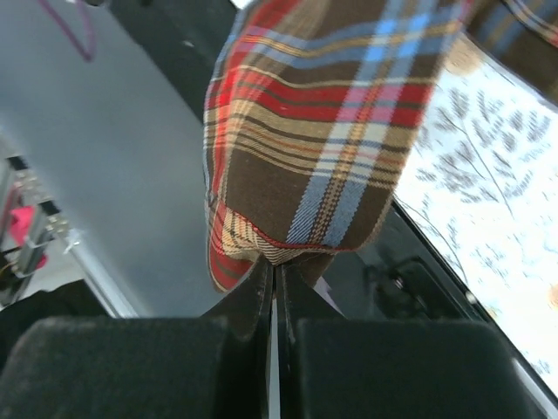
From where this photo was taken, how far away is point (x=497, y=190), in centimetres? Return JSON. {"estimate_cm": 28.5}
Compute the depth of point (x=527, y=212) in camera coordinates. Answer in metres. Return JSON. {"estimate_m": 0.280}
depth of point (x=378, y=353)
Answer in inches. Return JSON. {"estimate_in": 1.2}
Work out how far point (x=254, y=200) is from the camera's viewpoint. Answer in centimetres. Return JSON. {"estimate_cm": 13.0}
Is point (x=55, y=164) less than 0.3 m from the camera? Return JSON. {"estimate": false}
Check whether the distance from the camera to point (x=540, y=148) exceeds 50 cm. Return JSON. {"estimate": false}
